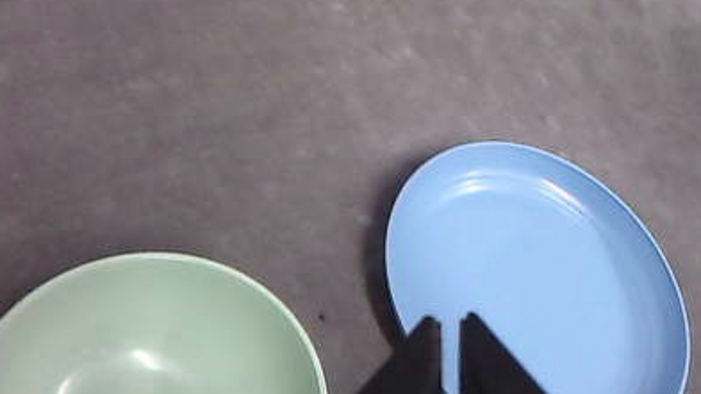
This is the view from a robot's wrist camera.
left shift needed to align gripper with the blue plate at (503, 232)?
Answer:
No.
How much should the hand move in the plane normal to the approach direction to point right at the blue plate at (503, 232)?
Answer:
You'd move 3.1 centimeters right and 15.8 centimeters down.
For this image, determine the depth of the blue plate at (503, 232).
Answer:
Somewhere near 50.8 centimeters.
